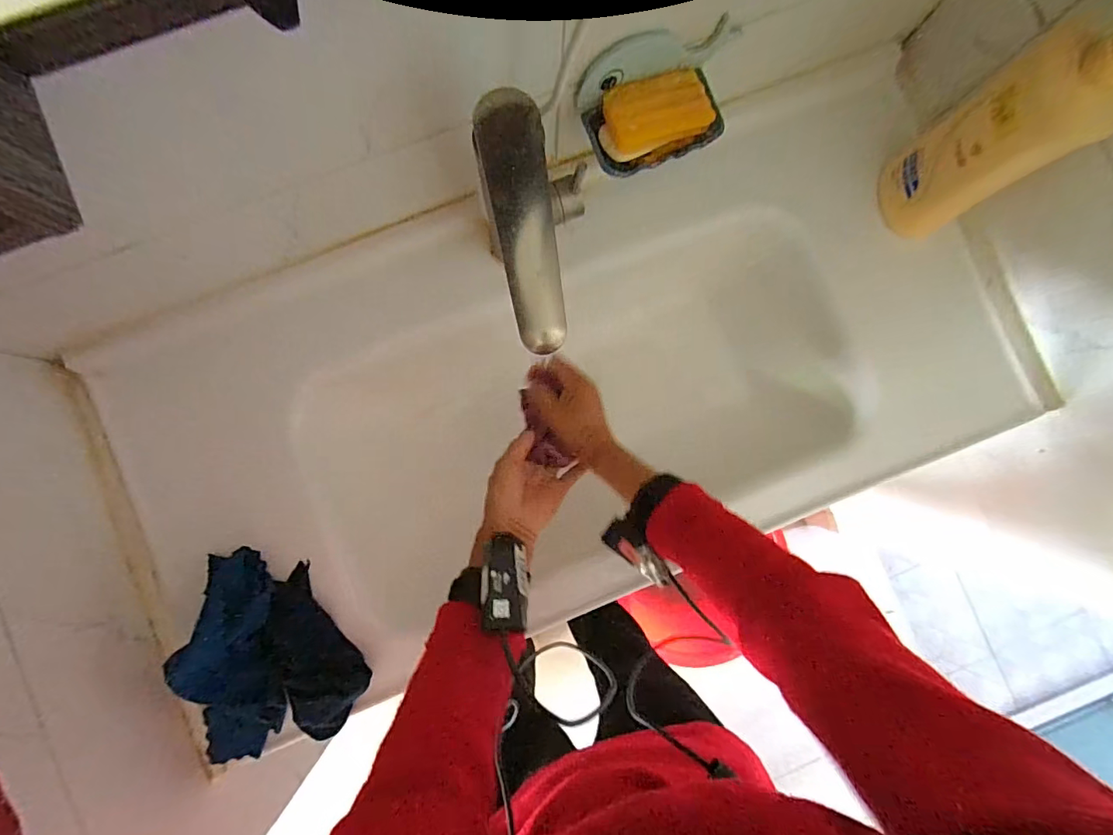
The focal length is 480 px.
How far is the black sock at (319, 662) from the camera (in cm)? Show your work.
Edges: (275, 581), (352, 710)
Actual size ≈ 15.6 cm
Size in pixels = √((352 - 275)² + (710 - 581)²) = 150 px
Depth = focal length × actual size / size in pixels = 480 × 15.6 / 150 = 49.9 cm
